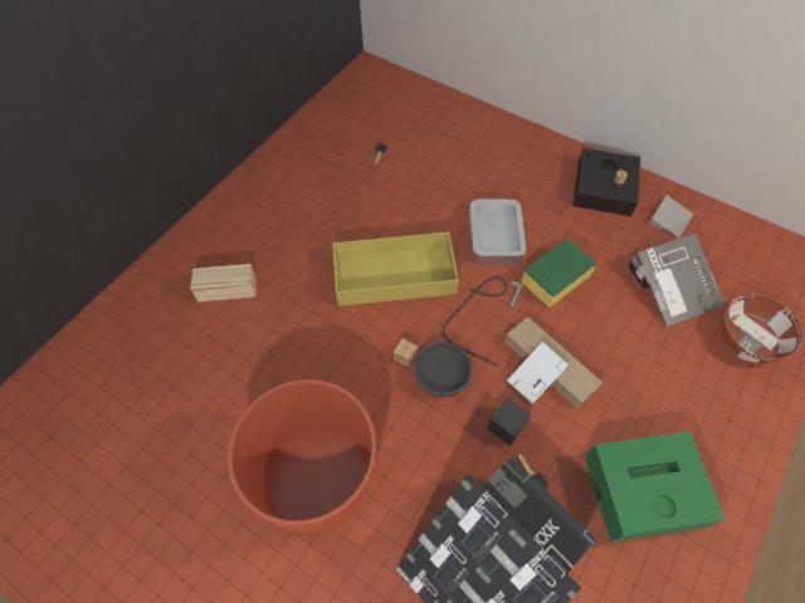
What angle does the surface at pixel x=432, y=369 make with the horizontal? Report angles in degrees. 1
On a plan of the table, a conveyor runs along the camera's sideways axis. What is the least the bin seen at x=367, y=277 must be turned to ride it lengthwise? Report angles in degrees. 6
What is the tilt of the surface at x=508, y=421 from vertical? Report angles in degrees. 89
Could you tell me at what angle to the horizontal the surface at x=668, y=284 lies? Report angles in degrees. 23
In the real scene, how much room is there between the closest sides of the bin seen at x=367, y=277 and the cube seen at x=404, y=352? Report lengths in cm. 8
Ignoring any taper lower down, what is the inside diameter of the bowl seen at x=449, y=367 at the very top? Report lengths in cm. 7
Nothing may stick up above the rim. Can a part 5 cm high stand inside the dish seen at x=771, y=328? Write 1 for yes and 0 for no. 0
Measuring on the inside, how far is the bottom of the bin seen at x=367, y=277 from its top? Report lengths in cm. 4
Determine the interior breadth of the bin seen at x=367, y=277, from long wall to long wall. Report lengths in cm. 9
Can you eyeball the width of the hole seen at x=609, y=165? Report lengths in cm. 3
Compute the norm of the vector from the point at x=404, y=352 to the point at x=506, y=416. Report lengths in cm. 17
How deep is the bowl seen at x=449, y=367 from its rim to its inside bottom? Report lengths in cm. 2
